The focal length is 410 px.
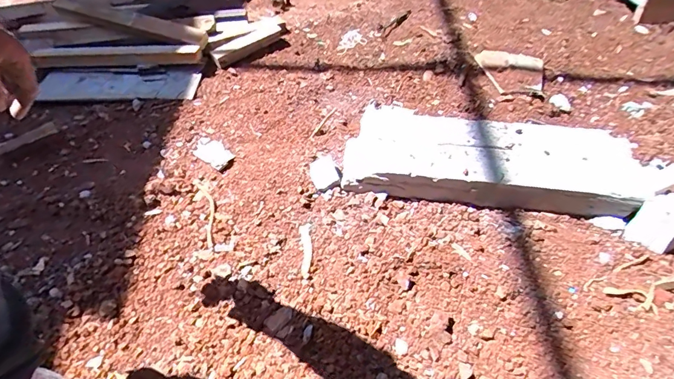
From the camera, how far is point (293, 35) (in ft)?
4.444

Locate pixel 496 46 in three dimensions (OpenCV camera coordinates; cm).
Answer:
(52.3, -46.7, 133.1)

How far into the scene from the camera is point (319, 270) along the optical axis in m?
0.777

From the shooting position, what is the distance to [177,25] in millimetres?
1221

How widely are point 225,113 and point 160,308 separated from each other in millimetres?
557

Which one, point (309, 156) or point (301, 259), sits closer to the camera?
point (301, 259)

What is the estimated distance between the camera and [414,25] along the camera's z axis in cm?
135.5

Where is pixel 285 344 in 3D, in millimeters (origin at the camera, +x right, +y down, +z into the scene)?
(-86, 261, 684)

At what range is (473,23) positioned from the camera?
1.335m

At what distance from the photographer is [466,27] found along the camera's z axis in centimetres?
133.9

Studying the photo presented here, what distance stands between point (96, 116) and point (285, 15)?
0.736 meters

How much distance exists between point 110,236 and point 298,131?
482 mm

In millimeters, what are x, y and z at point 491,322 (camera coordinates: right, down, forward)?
(257, 221, 676)

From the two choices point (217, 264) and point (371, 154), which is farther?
point (371, 154)

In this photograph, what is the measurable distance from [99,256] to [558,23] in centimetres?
141.6

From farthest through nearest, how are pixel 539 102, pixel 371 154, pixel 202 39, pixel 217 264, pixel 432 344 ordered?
pixel 202 39 → pixel 539 102 → pixel 371 154 → pixel 217 264 → pixel 432 344

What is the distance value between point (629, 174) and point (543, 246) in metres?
0.217

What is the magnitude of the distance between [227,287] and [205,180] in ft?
0.929

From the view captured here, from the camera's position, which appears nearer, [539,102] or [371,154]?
[371,154]

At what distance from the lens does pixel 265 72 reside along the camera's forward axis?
1232mm

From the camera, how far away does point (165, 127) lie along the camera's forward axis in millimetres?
1053

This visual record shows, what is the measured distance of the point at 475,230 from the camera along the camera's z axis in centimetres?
79.6

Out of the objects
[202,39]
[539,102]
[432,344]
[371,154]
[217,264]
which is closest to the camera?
[432,344]
